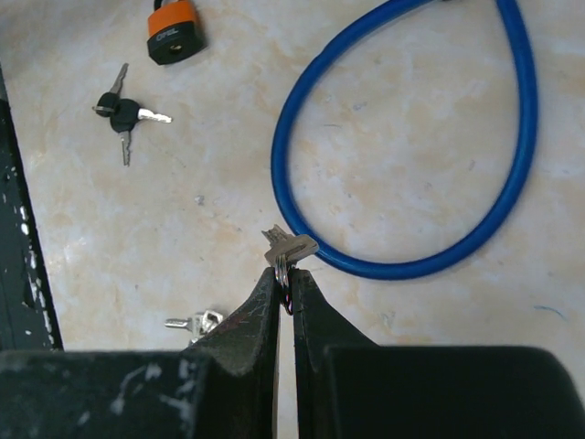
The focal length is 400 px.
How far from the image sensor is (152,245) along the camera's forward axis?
1.085 feet

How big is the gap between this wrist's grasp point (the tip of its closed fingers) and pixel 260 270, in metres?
0.153

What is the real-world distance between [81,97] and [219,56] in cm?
14.6

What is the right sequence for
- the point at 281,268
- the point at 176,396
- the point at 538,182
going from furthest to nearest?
the point at 538,182 → the point at 281,268 → the point at 176,396

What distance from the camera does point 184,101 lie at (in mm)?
343

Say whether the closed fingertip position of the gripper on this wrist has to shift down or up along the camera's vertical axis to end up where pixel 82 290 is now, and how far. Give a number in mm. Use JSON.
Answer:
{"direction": "down", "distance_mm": 40}

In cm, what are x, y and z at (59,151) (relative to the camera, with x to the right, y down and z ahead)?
(-22.0, -6.4, 37.7)

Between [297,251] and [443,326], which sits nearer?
[297,251]

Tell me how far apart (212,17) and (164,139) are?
115 mm

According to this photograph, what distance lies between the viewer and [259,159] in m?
0.313

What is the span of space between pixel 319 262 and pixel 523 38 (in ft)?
0.668

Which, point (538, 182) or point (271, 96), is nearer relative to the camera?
point (538, 182)

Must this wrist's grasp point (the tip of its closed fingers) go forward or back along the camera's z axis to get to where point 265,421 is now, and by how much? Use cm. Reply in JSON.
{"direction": "back", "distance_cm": 9.3}

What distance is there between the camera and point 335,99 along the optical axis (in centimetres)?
30.1

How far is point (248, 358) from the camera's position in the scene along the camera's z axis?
0.232 feet

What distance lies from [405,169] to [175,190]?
0.607ft

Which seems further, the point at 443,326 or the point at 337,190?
the point at 337,190

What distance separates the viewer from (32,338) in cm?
35.1

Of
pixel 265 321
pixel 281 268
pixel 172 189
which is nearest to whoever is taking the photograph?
pixel 265 321

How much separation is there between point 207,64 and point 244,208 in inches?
5.24

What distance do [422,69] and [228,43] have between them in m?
0.163

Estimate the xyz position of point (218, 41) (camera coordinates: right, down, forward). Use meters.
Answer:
(-0.064, -0.153, 0.341)

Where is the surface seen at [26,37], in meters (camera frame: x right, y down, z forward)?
(-0.275, -0.188, 0.414)

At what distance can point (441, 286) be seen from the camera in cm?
25.9

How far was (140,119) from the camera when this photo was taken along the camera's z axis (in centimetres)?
35.3

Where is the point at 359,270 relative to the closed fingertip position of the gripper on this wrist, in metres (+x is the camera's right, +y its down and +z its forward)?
(0.046, 0.013, 0.119)

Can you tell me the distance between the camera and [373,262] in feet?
0.899
